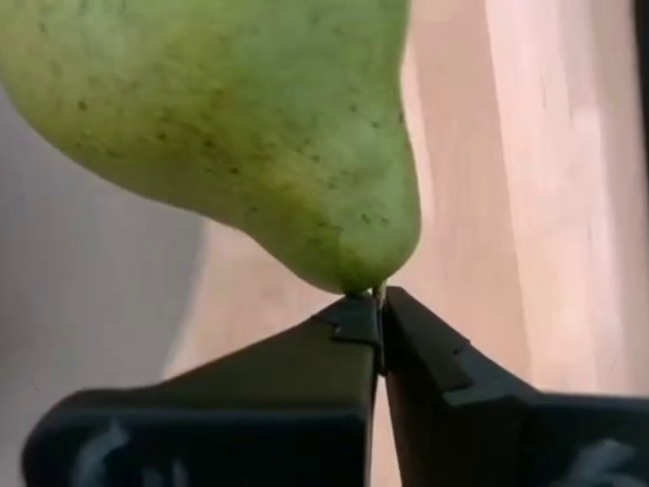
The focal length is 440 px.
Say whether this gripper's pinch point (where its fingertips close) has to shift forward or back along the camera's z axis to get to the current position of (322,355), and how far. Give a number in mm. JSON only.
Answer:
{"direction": "back", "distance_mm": 46}

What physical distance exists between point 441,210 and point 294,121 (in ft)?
0.581

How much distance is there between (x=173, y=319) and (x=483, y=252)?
0.173 m

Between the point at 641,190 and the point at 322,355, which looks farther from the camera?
the point at 641,190

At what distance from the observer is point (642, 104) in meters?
0.273

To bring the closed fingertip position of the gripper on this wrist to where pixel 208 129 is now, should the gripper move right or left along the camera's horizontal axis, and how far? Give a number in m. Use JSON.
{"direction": "left", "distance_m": 0.031}

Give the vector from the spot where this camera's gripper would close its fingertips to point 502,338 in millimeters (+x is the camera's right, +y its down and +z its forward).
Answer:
(96, 38, 151)

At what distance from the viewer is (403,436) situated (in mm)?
90

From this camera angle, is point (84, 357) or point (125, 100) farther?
point (84, 357)

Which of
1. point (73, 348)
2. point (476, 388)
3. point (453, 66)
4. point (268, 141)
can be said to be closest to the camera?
point (476, 388)

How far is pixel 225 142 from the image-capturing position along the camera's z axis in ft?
0.269

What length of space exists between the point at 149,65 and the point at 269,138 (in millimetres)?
24

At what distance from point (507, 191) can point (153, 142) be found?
22.2 centimetres

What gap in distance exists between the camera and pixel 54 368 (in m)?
0.201

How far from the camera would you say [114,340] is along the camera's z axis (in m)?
0.206

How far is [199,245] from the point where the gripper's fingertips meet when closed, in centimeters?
12.7

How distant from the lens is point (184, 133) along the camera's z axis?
0.262 feet

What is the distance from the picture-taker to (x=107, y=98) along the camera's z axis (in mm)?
75

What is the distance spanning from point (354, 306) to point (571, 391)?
0.252 meters

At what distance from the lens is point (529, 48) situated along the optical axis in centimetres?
25.1

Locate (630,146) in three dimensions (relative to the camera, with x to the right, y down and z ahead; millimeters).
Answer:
(192, -61, 273)

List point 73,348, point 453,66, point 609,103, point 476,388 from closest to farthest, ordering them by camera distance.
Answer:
point 476,388 < point 73,348 < point 453,66 < point 609,103

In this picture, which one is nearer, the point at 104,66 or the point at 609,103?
the point at 104,66

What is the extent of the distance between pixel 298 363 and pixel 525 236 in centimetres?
23.5

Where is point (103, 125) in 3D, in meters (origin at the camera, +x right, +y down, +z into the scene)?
(-0.040, -0.021, 0.079)

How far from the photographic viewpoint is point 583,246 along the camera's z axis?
0.270m

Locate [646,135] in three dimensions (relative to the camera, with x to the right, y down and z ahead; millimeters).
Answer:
(203, -68, 274)
